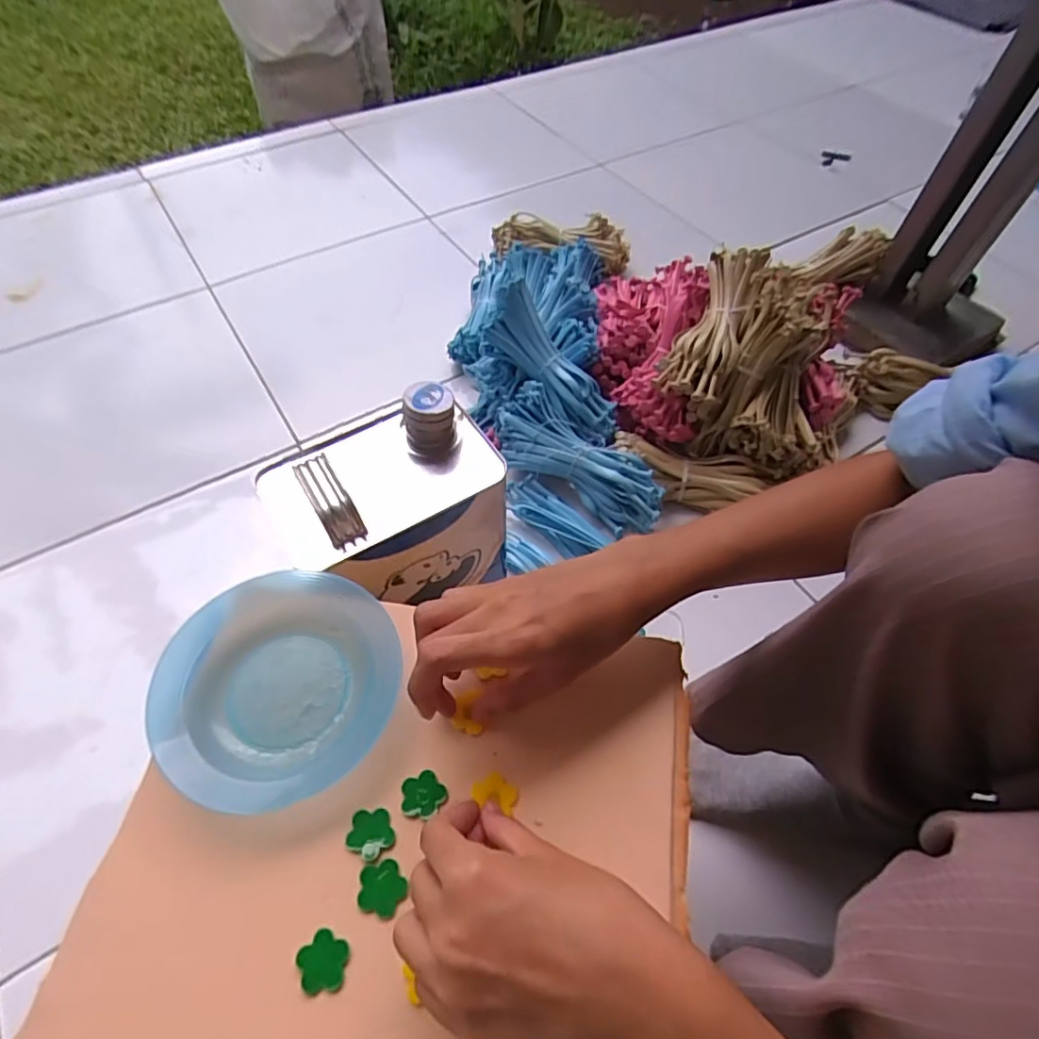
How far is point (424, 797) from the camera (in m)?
0.31
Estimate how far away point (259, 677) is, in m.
0.32
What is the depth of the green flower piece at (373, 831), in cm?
29.8
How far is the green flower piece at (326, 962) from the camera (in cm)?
26.8
